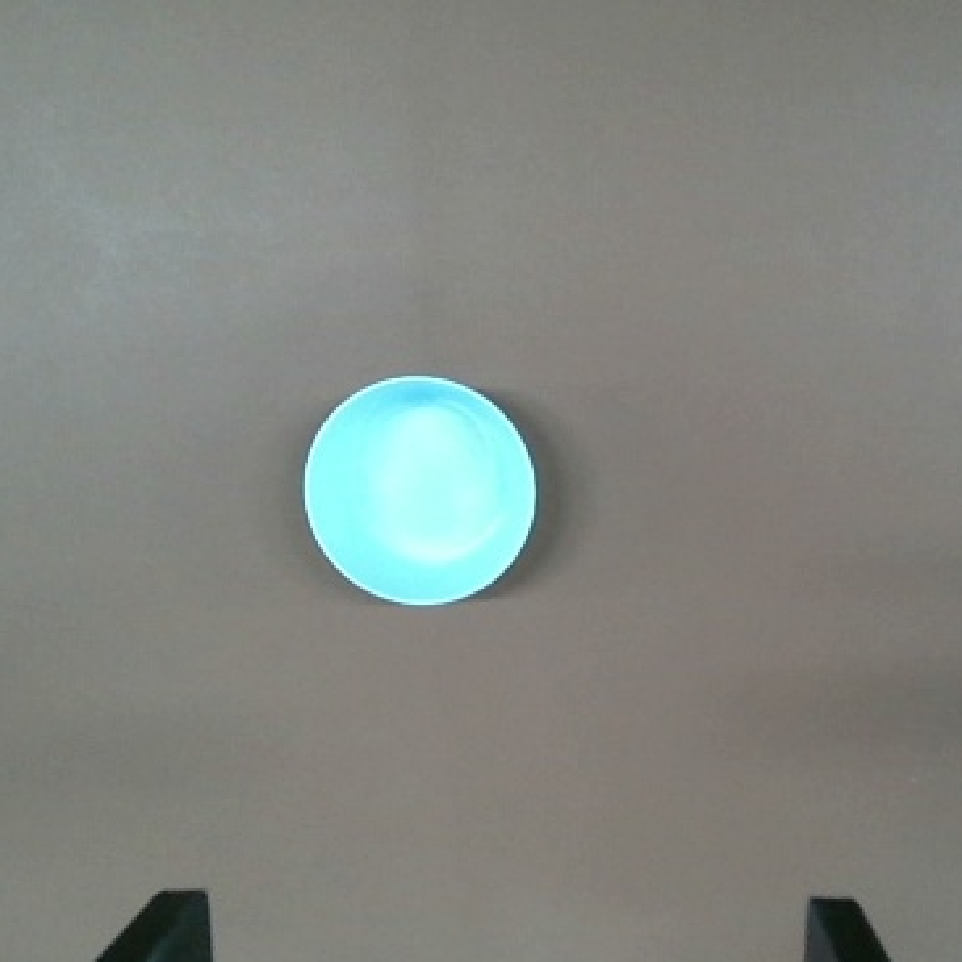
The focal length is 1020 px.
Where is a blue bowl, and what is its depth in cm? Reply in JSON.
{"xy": [416, 474], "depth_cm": 56.3}
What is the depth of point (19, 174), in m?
0.540
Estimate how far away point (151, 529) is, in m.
0.576
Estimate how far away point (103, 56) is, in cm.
52.8
